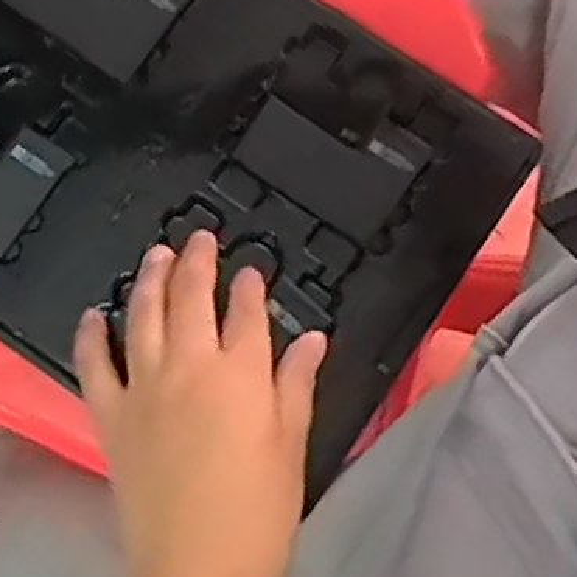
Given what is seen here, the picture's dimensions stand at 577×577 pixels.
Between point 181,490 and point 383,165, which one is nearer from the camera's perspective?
point 181,490

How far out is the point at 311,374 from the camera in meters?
0.428

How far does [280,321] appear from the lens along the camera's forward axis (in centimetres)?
44.3

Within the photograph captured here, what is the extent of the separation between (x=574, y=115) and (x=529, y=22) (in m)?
0.128

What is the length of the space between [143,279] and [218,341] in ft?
0.185

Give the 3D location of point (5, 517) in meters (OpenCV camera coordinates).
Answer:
(-0.158, 0.127, 0.550)

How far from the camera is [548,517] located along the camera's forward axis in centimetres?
30.8

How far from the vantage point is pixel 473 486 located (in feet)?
1.139

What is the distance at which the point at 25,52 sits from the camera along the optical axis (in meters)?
0.453

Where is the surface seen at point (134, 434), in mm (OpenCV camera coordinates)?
(-59, 55, 379)

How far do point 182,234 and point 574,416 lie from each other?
7.96 inches

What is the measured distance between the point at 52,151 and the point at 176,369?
132mm

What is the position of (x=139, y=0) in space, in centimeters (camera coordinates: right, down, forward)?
(-7.2, -14.0, 46.3)

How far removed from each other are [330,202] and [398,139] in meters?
0.046

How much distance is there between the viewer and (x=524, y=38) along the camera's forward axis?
608 millimetres

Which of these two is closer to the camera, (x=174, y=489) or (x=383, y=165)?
(x=174, y=489)

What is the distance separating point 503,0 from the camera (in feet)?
1.999

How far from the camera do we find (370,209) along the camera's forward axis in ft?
1.509

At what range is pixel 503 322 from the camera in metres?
0.429

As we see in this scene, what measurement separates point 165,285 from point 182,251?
0.094ft
